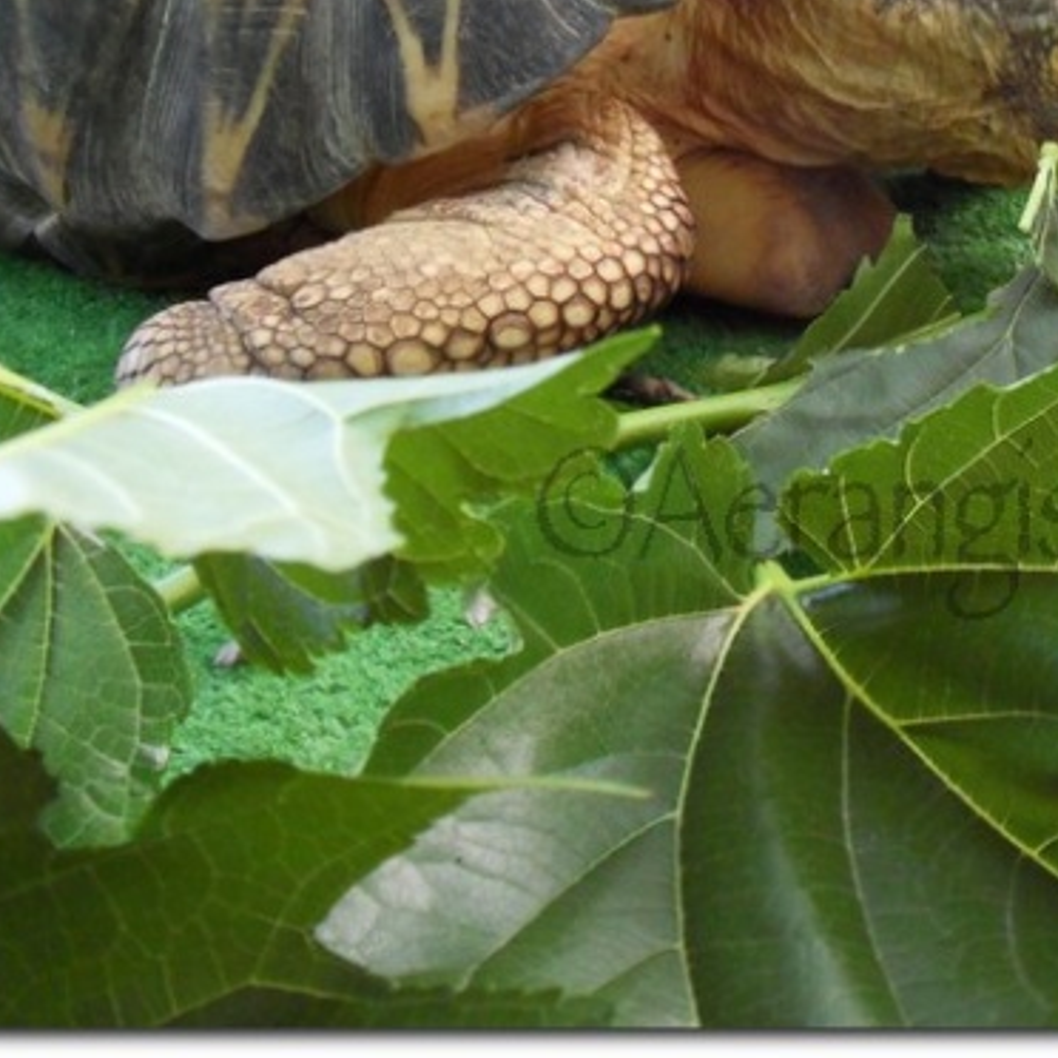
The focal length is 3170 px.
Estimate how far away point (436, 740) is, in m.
0.447
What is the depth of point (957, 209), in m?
0.765
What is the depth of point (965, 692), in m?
0.449
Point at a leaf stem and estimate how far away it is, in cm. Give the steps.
Pixel: (627, 436)
Opposite edges: (160, 595), (803, 379)
Size in the image = √((803 - 160)² + (595 - 379)²) = 678 px
Real size ≈ 12.0 cm
Depth = focal length × real size / size in the image = 3170 × 12.0 / 678 = 56.1 cm
